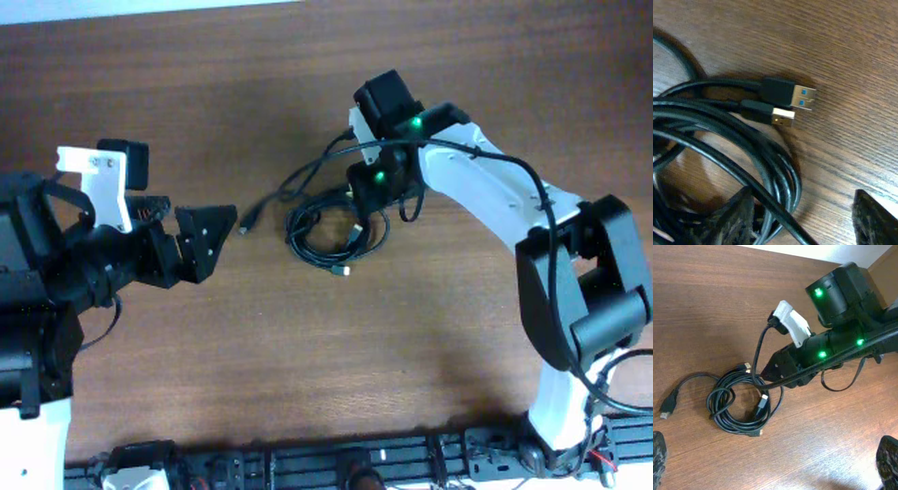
How far am I from the gold-tipped plug at (783, 116), measured at the fingertips in m?
=> That's about 0.053m.
If I want the fingers aimed exactly at the blue-tipped USB plug at (792, 95), how do I shift them without going forward in m?
=> I'd say 0.007m to the left and 0.032m up.
Which way should I jog the tool to line it up with the coil at (691, 147), left or right?
=> left
In the gripper frame, how far must I translate up or down so I'm aligned with the coil at (691, 147) in m?
=> Around 0.011m up, I think.
